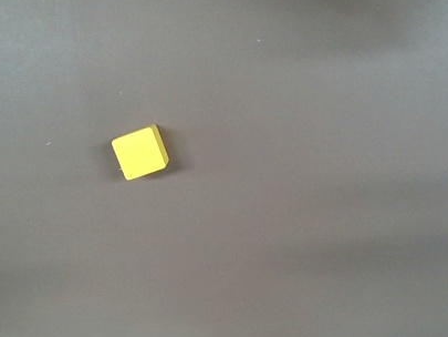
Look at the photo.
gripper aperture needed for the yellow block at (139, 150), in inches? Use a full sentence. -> To grasp the yellow block at (139, 150), the gripper must open about 2.1 inches.
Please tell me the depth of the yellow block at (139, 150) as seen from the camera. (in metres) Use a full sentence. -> The yellow block at (139, 150) has a depth from the camera of 0.490 metres.
